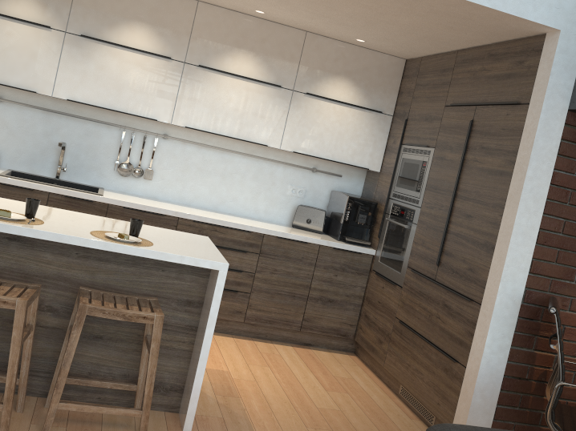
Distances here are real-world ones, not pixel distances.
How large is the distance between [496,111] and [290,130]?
1848 mm

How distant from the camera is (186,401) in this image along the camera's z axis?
141 inches

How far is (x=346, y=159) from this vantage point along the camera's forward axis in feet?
18.7

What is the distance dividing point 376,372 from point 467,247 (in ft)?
4.73

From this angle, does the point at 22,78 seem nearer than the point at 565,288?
No

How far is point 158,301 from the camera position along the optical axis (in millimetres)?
3469

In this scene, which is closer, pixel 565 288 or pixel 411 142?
pixel 565 288

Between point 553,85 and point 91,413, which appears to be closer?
point 91,413

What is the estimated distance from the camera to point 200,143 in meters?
5.69

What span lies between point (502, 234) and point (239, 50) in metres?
2.55

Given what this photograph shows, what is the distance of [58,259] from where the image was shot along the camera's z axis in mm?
3487

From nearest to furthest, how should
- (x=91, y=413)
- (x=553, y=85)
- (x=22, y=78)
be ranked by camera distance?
1. (x=91, y=413)
2. (x=553, y=85)
3. (x=22, y=78)

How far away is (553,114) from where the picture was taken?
376cm

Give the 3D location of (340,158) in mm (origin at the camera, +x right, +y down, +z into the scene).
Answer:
(423, -461, 5693)

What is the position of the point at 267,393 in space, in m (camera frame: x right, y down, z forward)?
(-0.12, 1.07, 4.32)

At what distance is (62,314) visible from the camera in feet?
11.6

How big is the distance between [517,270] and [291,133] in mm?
2320

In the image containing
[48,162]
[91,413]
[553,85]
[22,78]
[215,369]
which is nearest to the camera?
[91,413]

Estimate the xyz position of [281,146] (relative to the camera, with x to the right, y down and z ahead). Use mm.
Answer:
(-53, -545, 5567)

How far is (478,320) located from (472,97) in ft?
4.80

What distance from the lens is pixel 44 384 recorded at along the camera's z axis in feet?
11.7

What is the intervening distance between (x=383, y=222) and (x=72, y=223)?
2.65 m

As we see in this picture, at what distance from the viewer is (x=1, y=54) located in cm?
501
